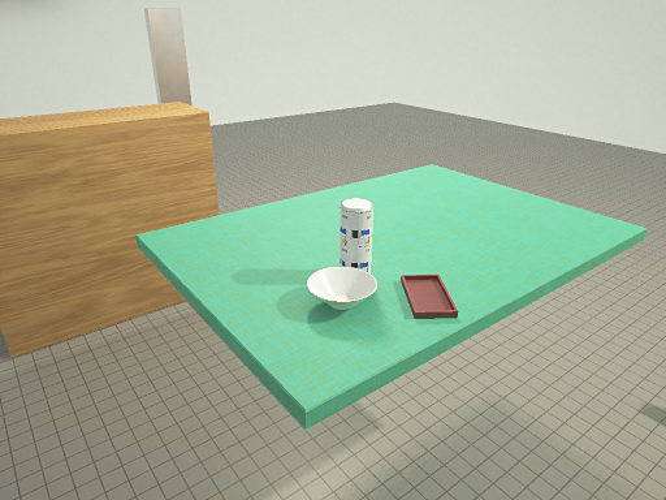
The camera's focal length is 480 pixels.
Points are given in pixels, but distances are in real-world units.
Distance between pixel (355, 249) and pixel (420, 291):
12 centimetres
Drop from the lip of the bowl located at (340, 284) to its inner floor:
3 centimetres
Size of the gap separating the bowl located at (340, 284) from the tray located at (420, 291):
6 centimetres
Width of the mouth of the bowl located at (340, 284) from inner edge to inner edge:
10 centimetres
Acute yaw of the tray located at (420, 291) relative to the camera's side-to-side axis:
87 degrees
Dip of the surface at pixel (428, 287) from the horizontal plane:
0 degrees
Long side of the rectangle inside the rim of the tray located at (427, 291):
11 centimetres
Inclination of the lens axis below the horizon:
26 degrees
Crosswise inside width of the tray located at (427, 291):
6 centimetres
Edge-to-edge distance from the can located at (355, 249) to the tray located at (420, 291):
5 centimetres
